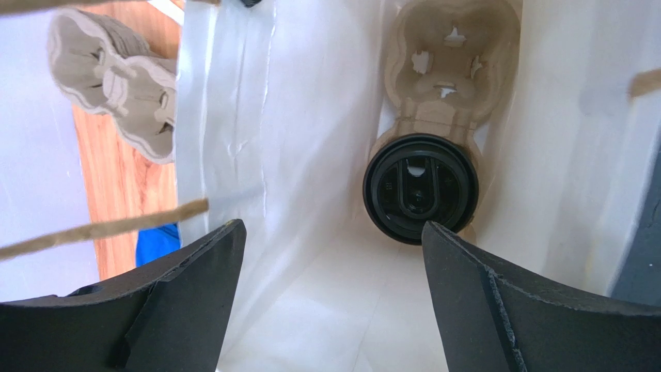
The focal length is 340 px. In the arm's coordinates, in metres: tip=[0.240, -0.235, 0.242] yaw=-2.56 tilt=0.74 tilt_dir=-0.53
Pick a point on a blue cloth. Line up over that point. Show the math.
Blue cloth: pixel (159, 243)
Going straight down, the gripper lands at: (400, 176)
Error right in the image ≈ -0.366 m
Error up in the image ≈ -0.141 m
Image right, in the arm's axes = (cos(yaw), sin(yaw)) = (cos(-2.56), sin(-2.56)) = (-0.836, -0.549)
Image up, in the arm's axes = (-sin(yaw), cos(yaw)) = (0.549, -0.836)
Move = error right × image right + error up × image up = -0.366 × (-0.836, -0.549) + (-0.141) × (0.549, -0.836) = (0.229, 0.319) m
Target = tip + move = (0.240, -0.235) + (0.229, 0.319) = (0.469, 0.084) m
Distance to move = √(0.229² + 0.319²) = 0.393 m
Lined up to begin with (within 0.02 m)? 0.393 ≥ 0.02, so no
